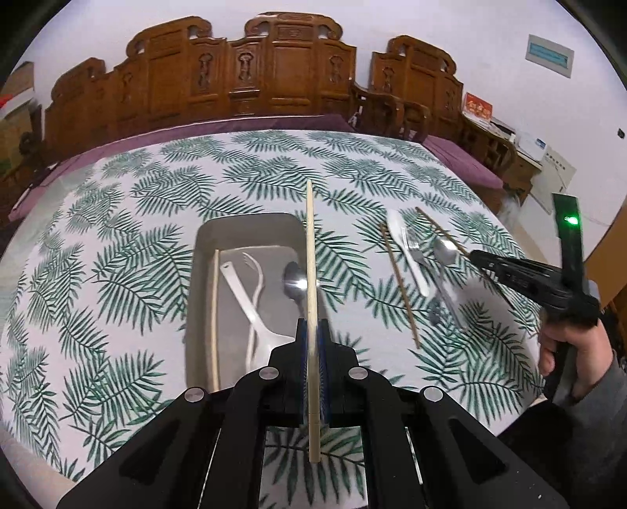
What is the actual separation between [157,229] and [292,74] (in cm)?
117.7

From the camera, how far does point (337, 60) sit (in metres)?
0.96

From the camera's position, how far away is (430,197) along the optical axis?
470 mm

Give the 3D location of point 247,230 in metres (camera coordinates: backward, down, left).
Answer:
(-0.289, -0.045, 0.082)

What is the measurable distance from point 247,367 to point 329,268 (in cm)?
15.9

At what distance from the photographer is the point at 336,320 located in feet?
0.85

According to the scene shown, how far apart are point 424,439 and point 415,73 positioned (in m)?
1.69

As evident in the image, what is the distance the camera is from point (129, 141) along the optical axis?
863 mm

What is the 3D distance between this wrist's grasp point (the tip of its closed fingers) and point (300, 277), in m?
0.14

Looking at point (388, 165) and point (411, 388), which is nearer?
point (411, 388)

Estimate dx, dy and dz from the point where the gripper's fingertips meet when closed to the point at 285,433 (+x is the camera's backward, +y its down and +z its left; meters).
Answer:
(-0.046, 0.114, 0.024)

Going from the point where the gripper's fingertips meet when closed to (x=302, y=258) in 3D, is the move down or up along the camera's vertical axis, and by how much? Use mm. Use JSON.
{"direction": "up", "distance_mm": 45}

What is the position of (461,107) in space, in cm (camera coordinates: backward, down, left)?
(-116.9, -110.9, -103.0)

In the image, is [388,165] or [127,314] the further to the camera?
[388,165]

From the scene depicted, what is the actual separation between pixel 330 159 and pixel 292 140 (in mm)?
142

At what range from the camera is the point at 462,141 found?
49.03 inches

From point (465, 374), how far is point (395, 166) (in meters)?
0.50

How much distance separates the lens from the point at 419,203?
444 millimetres

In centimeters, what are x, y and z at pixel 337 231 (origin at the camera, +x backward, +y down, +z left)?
(-35.2, -5.1, -3.6)

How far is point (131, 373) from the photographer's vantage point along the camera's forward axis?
0.18m

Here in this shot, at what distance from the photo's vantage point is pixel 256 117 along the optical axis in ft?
3.47

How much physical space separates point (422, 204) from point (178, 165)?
0.54 metres

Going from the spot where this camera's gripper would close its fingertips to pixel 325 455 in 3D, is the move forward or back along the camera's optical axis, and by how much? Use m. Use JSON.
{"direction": "forward", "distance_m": 0.035}

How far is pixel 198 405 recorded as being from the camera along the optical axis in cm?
5.5

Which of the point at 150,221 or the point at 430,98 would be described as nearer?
the point at 150,221

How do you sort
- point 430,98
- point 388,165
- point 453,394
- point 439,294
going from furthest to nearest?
point 430,98
point 388,165
point 439,294
point 453,394

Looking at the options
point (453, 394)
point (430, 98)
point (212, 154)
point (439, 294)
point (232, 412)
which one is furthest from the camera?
point (430, 98)
